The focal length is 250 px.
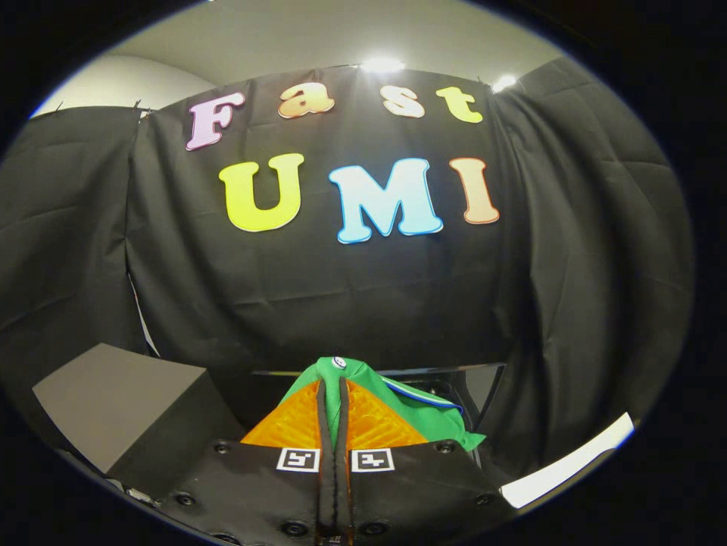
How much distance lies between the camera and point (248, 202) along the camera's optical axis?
2.643 ft

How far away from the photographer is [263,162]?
0.805 metres

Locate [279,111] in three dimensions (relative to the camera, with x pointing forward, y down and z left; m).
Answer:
(0.789, -0.787, 0.324)

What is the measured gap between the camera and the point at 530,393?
2.373ft

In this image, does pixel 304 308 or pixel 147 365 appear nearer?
pixel 147 365

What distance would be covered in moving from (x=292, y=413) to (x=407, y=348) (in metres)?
0.855

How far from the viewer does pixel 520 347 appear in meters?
0.863

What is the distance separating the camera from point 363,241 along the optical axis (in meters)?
0.837

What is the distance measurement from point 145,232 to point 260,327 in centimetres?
67.5

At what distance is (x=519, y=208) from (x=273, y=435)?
1.058 meters

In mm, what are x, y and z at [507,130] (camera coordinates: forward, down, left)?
(799, -747, -677)

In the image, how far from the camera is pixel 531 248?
2.492 ft

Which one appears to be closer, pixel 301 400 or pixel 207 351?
pixel 301 400

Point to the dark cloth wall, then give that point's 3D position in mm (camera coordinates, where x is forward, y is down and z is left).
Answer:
[316,288], at (845, 61, 160)

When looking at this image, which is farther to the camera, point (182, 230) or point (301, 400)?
point (182, 230)

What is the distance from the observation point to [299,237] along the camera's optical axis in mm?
832

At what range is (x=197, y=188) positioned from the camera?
2.483ft

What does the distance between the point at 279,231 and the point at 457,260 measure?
2.118 ft
